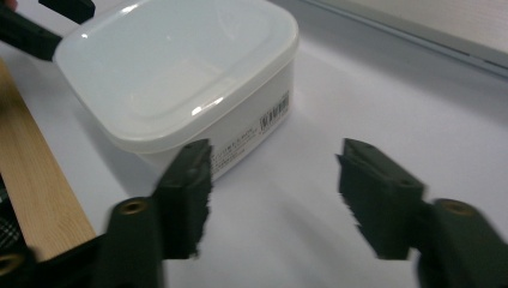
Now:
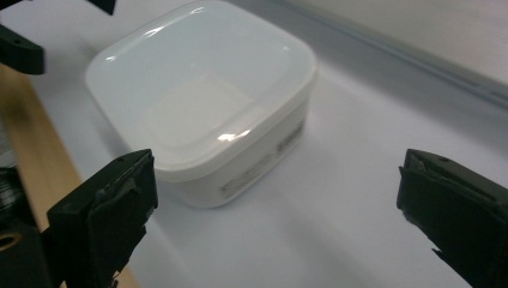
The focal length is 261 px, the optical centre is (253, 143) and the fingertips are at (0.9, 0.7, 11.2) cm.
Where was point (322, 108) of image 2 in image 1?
[310, 85]
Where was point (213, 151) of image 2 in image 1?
[185, 120]
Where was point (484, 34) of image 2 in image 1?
[476, 3]
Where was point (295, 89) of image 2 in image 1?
[274, 54]
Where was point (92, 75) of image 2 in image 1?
[64, 54]
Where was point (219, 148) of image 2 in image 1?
[192, 116]
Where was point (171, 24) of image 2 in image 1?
[149, 1]
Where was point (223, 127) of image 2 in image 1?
[196, 96]
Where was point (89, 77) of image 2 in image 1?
[60, 56]
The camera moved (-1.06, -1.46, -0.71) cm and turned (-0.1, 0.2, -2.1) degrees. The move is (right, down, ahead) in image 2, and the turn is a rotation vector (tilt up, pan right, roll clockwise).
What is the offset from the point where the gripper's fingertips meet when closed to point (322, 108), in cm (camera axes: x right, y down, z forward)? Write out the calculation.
In image 1: (310, 85)
Lens distortion: small
Without the rotation = (310, 85) rotated by (0.1, -0.2, 2.1) degrees = (311, 87)
Disparity in y = 87 - 108 = -21 px
Pixels from centre = 87 - 143 = -56 px
Depth = (focal length · move down - pixels from centre · move ahead) / disparity = (261 · (-1.46) - (-56) · (-0.71)) / (-21) = (-381.06 - 39.76) / (-21) = -420.82 / (-21) = 20.0 cm
Right of the camera = (x - centre x) · depth / focal length = (322 - 253) · 20.0 / 261 = 5.3 cm
Down from the camera = (y - centre y) · depth / focal length = (108 - 143) · 20.0 / 261 = -2.7 cm
From the fingertips = (right, down, depth) - fingertips = (5.3, -2.7, 20.0) - (0.9, 0.7, 11.2) = (4.4, -3.4, 8.8) cm
Would closing now pinch that exact spot? no
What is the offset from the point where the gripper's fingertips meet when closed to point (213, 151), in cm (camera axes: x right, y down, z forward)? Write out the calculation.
In image 1: (185, 120)
Lens distortion: small
Without the rotation = (185, 120) rotated by (0.1, -0.2, 2.1) degrees = (185, 117)
Disparity in y = 117 - 151 = -34 px
Pixels from centre = 117 - 143 = -26 px
Depth = (focal length · move down - pixels from centre · move ahead) / disparity = (261 · (-1.46) - (-26) · (-0.71)) / (-34) = (-381.06 - 18.46) / (-34) = -399.52 / (-34) = 11.8 cm
Right of the camera = (x - centre x) · depth / focal length = (213 - 253) · 11.8 / 261 = -1.8 cm
Down from the camera = (y - centre y) · depth / focal length = (151 - 143) · 11.8 / 261 = 0.4 cm
From the fingertips = (right, down, depth) - fingertips = (-1.8, 0.4, 11.8) - (0.9, 0.7, 11.2) = (-2.7, -0.3, 0.6) cm
Would closing now pinch that exact spot? maybe
